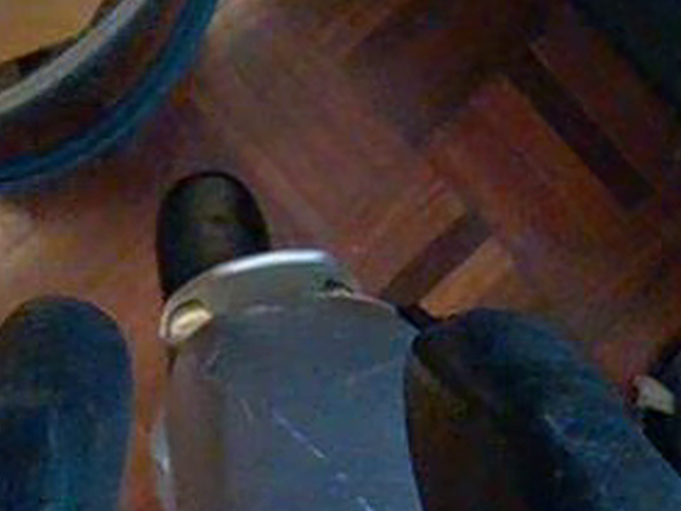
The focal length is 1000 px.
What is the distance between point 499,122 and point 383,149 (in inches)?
3.03

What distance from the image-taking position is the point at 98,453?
7.3 centimetres

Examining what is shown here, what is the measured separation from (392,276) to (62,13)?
0.943 feet

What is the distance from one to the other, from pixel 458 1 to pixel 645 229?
7.53 inches

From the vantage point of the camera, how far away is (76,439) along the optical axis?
71mm

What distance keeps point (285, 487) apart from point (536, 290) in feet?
1.717

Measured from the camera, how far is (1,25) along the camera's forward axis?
17.17 inches

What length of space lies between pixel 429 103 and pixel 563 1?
0.107m

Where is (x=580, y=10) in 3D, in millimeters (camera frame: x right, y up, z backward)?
(148, 154, -655)

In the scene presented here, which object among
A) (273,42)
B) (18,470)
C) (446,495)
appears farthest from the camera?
(273,42)

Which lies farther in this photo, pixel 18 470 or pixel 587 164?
pixel 587 164

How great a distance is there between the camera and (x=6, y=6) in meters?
0.441

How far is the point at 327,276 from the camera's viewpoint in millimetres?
333

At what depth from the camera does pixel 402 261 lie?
64.6 cm

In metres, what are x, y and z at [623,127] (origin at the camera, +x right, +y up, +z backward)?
(0.179, 0.081, -0.665)

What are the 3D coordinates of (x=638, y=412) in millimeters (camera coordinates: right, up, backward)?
(190, -103, -665)

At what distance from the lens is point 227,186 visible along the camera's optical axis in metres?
0.614

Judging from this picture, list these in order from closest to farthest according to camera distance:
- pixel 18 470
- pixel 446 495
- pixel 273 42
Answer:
1. pixel 18 470
2. pixel 446 495
3. pixel 273 42

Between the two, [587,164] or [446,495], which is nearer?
[446,495]

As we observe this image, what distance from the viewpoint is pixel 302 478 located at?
15.6cm

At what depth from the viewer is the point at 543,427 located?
0.076 metres

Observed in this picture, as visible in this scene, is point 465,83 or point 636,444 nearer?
point 636,444

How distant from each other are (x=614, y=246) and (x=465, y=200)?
0.102 metres
